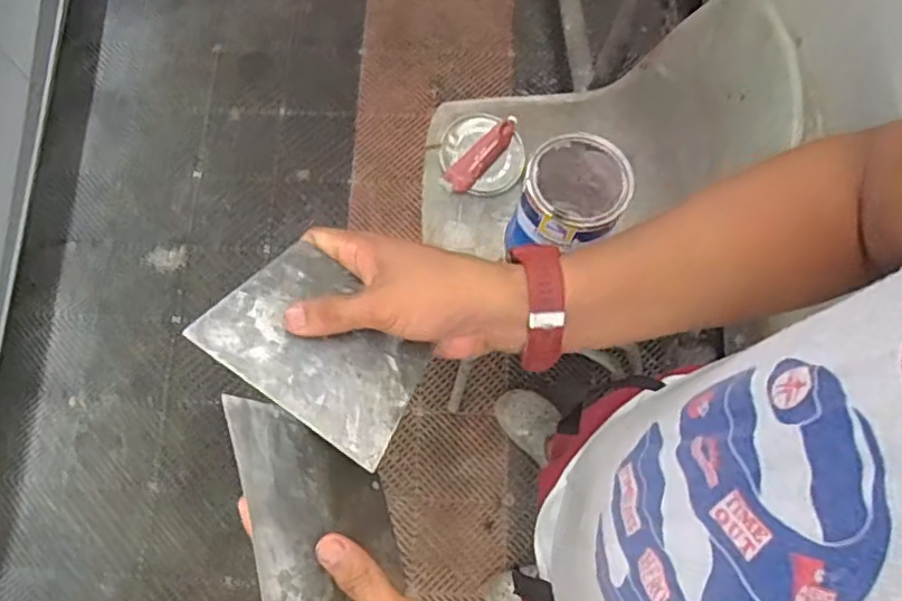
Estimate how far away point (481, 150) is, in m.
1.183
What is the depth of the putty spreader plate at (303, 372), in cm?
42.6
